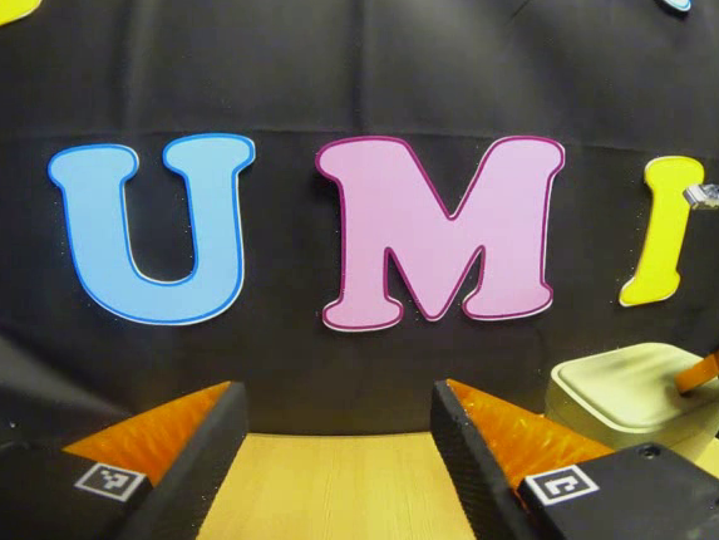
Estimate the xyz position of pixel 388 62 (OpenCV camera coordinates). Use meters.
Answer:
(0.043, -0.312, 0.470)

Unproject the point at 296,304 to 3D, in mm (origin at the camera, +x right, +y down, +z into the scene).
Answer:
(-88, 57, 565)

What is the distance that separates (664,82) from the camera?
0.49m

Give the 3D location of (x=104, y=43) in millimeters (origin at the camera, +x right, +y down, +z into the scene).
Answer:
(-386, -371, 423)

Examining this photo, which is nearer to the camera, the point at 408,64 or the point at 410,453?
the point at 408,64

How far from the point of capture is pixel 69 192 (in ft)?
1.55

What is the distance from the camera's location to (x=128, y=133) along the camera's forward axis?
1.520 ft

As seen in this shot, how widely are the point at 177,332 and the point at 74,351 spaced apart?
0.725ft

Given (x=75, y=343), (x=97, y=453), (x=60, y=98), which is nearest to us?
(x=97, y=453)

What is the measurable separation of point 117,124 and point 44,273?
0.989 feet

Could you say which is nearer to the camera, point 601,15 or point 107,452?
point 107,452

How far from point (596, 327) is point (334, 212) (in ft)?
1.59

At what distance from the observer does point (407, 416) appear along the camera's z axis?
0.66 metres

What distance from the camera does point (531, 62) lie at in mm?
480

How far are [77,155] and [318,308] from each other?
43.9 cm

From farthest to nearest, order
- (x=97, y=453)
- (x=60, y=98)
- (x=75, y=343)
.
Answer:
(x=75, y=343)
(x=60, y=98)
(x=97, y=453)

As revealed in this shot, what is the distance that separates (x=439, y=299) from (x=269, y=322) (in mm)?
248

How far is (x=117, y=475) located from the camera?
0.222 ft

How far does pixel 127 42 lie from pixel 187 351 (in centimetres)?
54.8

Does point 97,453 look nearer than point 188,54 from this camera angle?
Yes

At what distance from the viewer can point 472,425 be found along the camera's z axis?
0.11 meters

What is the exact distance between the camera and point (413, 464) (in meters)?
0.64

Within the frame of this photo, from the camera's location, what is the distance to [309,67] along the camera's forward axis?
1.525 ft
